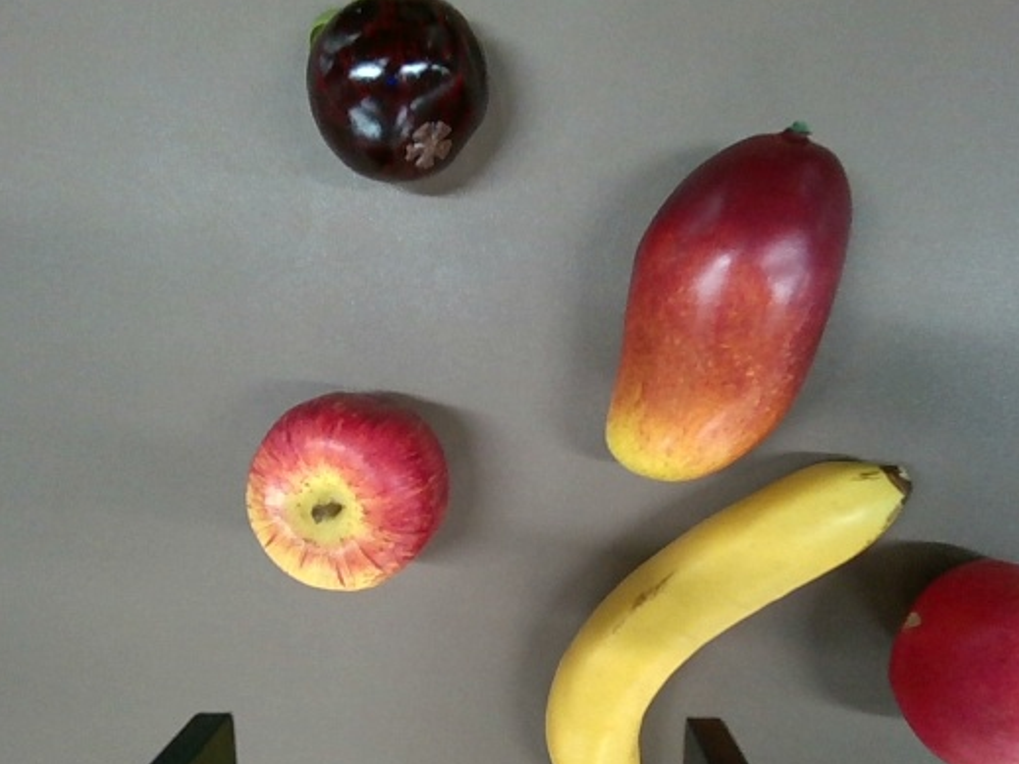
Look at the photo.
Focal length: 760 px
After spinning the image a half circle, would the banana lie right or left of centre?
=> Left
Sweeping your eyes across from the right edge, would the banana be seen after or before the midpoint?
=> Before
